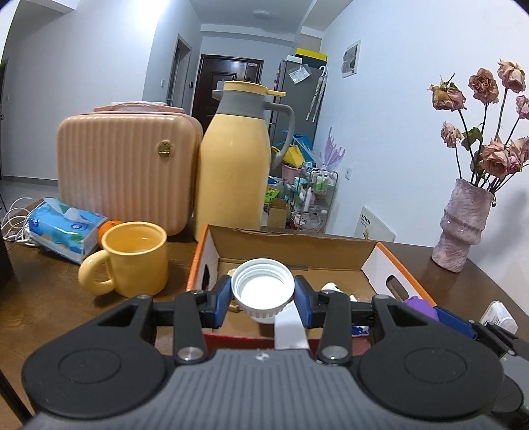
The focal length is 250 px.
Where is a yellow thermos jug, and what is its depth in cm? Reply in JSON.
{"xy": [234, 152], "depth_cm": 41.0}
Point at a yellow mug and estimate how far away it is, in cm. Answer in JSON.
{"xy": [144, 239], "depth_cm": 35.7}
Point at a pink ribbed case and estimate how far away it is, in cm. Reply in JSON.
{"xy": [114, 173], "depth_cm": 39.1}
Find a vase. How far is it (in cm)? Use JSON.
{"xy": [463, 220], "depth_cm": 47.2}
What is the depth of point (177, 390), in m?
0.044
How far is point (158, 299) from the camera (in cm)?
31.5
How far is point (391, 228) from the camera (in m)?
1.218
